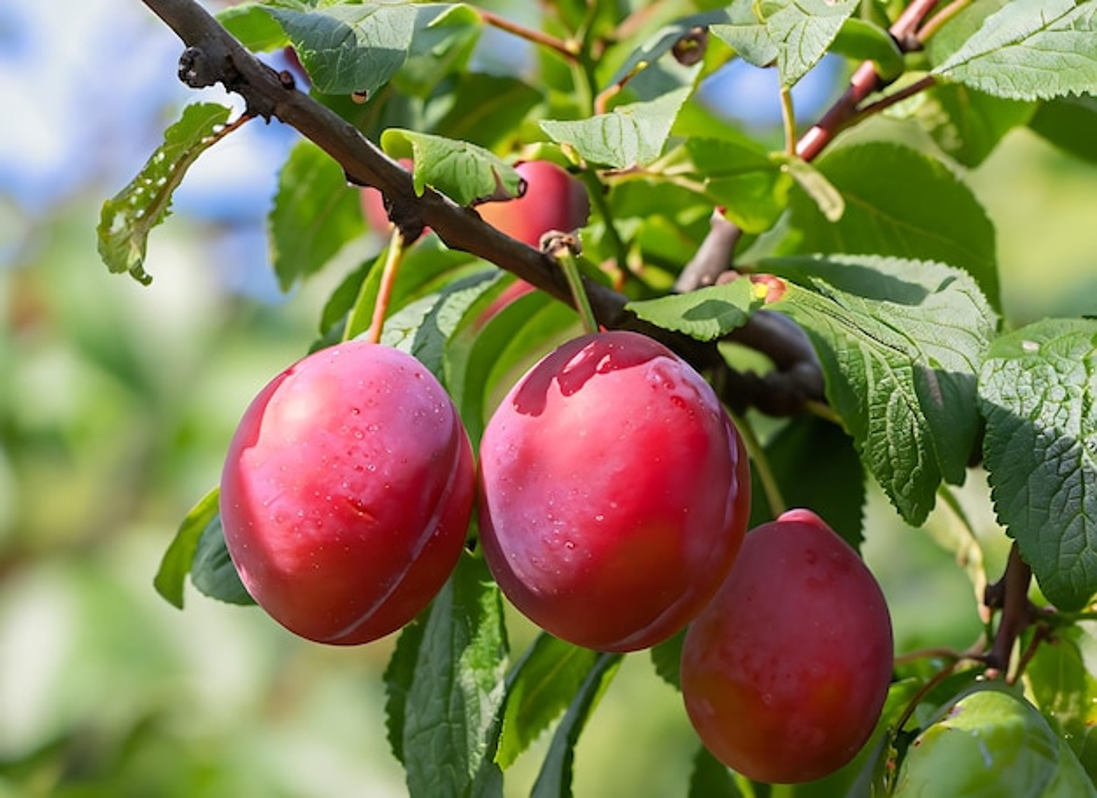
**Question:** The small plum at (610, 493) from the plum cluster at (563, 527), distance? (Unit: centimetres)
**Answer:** about 0.9 centimetres

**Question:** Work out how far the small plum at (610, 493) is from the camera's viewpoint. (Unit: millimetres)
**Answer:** about 326 millimetres

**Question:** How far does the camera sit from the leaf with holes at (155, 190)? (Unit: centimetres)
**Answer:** about 34.5 centimetres

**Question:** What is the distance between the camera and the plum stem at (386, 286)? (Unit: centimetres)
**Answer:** about 36.8 centimetres

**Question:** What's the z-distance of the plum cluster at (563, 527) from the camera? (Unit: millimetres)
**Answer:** about 328 millimetres

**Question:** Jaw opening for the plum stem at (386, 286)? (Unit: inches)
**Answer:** about 0.1 inches

